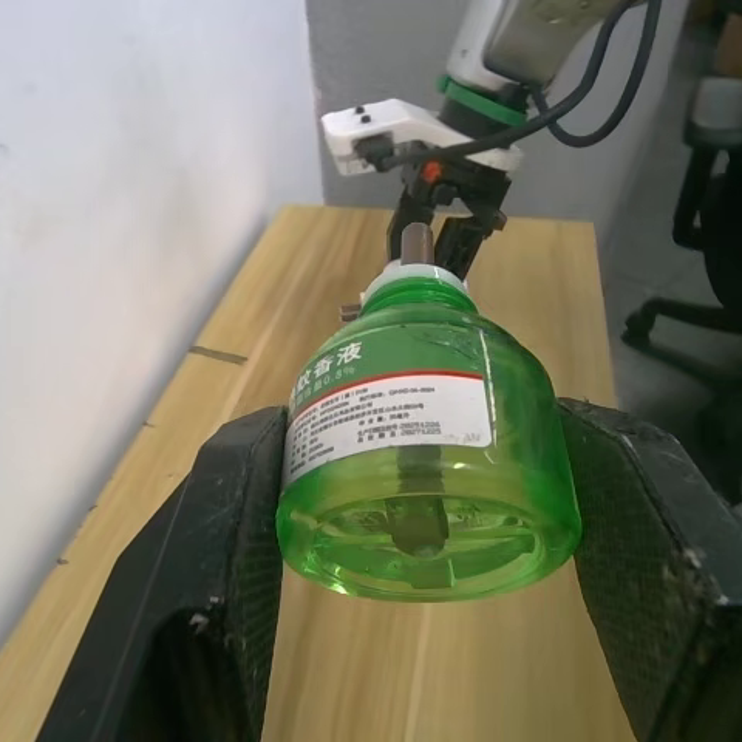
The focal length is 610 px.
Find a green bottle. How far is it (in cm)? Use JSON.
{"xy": [427, 472], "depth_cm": 6.9}
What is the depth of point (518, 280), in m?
0.48
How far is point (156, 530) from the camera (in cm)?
6.6
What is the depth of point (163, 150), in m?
0.44
